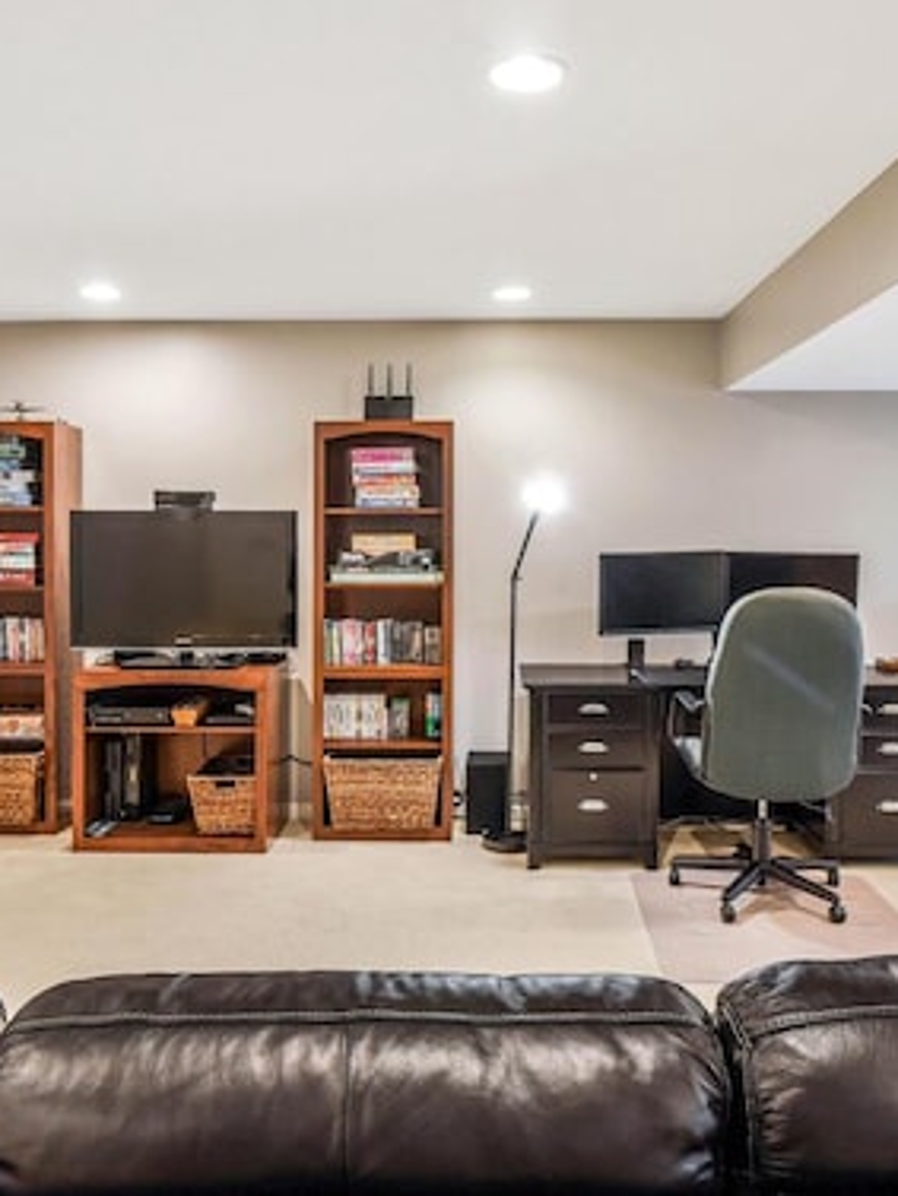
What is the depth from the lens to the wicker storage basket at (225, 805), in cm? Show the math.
Opposite edges: (189, 802), (257, 802)
Actual size across the view ≈ 28.0 cm
Apparent size = 257 - 189 = 68 px
Focal length ≈ 1000 px
Depth = focal length · actual size / apparent size = 1000 · 28.0 / 68 = 411.8 cm
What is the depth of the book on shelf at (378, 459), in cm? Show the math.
Opposite edges: (349, 461), (416, 459)
Actual size across the view ≈ 30.3 cm
Apparent size = √((416 - 349)² + (461 - 459)²) = 67 px
Depth = focal length · actual size / apparent size = 1000 · 30.3 / 67 = 452.2 cm
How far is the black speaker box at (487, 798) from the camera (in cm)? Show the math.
Opposite edges: (485, 749), (484, 835)
Actual size across the view ≈ 37.2 cm
Apparent size = √((485 - 484)² + (835 - 749)²) = 86 px
Depth = focal length · actual size / apparent size = 1000 · 37.2 / 86 = 432.6 cm
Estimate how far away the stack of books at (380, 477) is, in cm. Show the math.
Opposite edges: (349, 477), (418, 477)
Actual size across the view ≈ 31.1 cm
Apparent size = 418 - 349 = 69 px
Depth = focal length · actual size / apparent size = 1000 · 31.1 / 69 = 450.7 cm
